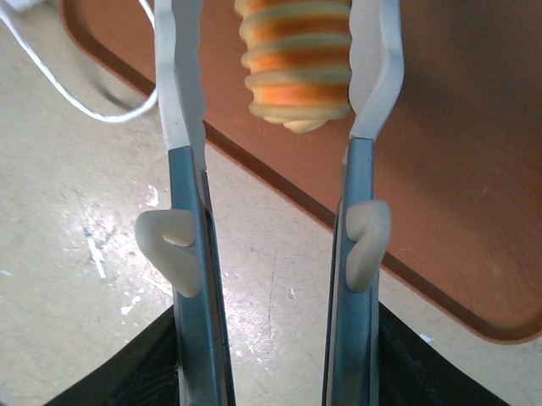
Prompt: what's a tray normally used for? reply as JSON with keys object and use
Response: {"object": "tray", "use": "holding or carrying items"}

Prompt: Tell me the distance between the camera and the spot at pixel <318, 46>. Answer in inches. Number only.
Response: 6.8

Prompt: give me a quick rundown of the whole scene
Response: Two gripper fingers with blue-grey sections and pale tips point up on either side of a ridged, orange and cream striped item. That item is over a flat brown surface with a raised rim and rounded corner. The floor below is a pale, scuffed hard surface, with a white cable looping in at the top left.

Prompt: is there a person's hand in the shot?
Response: No, no hand visible.

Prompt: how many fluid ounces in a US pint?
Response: 16 fluid ounces

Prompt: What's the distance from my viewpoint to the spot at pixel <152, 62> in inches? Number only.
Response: 8.5

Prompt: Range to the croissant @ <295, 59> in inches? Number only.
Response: 6.8

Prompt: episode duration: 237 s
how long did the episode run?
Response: The episode ran for 237 seconds.

